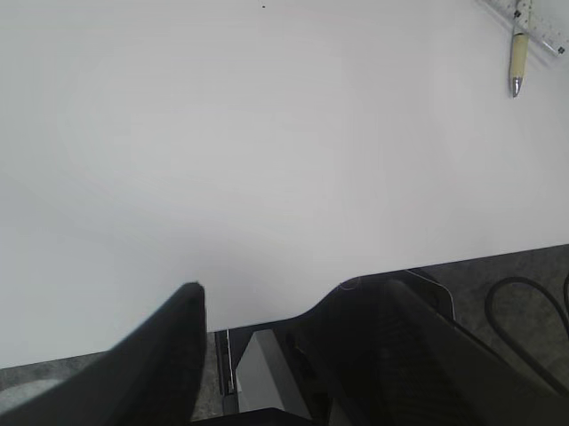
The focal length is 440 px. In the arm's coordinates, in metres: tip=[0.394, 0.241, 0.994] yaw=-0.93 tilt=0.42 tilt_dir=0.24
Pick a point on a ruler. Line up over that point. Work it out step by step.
Ruler: pixel (542, 31)
Going straight down, the gripper lands at: (239, 243)
Offset right in the image ≈ 0.264 m
Offset up in the image ≈ 0.186 m
Image right, in the arm's axes = (cos(yaw), sin(yaw)) = (cos(-0.93), sin(-0.93)) = (0.598, -0.802)
Image up, in the arm's axes = (-sin(yaw), cos(yaw)) = (0.802, 0.598)
Move = offset right × image right + offset up × image up = 0.264 × (0.598, -0.802) + 0.186 × (0.802, 0.598) = (0.307, -0.101) m
Goal = tip + move = (0.394, 0.241) + (0.307, -0.101) = (0.701, 0.140) m
Distance to move = √(0.307² + (-0.101)²) = 0.323 m
Lined up before moving (within 0.02 m)? 0.323 ≥ 0.02, so no
